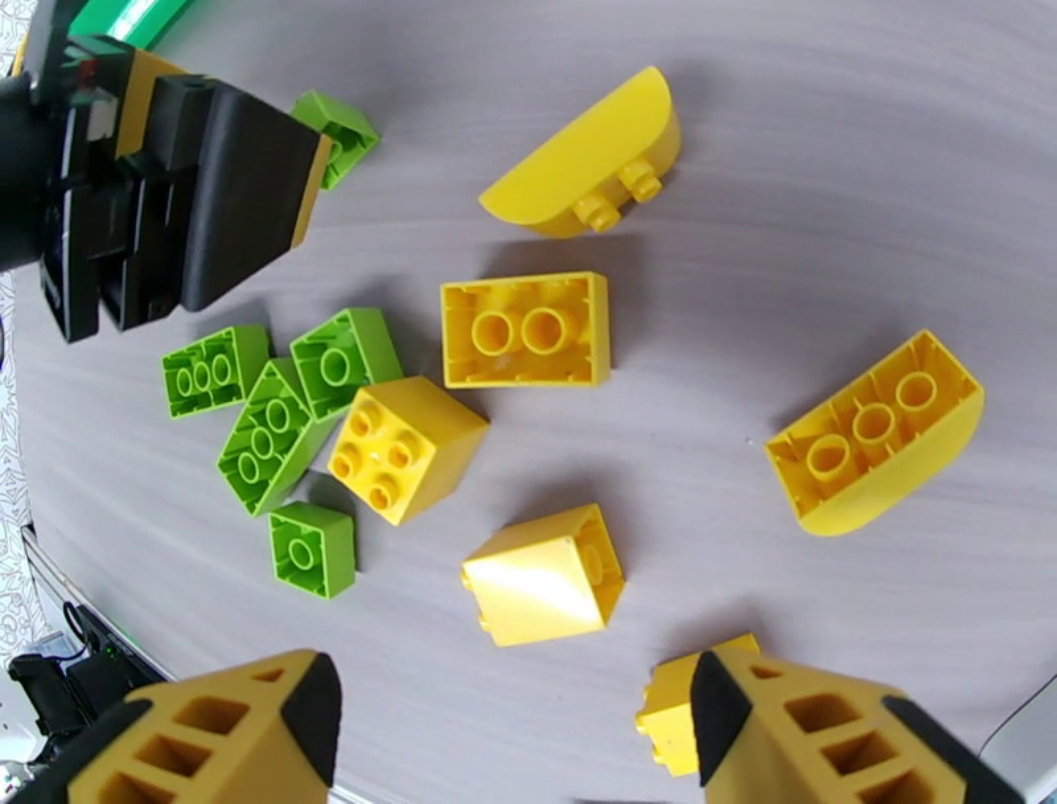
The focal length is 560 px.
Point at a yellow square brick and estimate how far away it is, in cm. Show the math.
Pixel: (522, 331)
Edge pixels: (525, 277), (526, 385)
Apparent size = √((526 - 525)² + (385 - 277)²) = 108 px
True size ≈ 3.2 cm
Distance from the camera = focal length · true size / apparent size = 560 · 3.2 / 108 = 16.6 cm
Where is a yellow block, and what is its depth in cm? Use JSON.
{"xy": [545, 579], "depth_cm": 15.9}
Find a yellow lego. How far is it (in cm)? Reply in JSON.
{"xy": [850, 459], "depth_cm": 13.0}
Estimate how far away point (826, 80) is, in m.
0.134
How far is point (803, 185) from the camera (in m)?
0.145
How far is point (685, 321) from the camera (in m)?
0.165
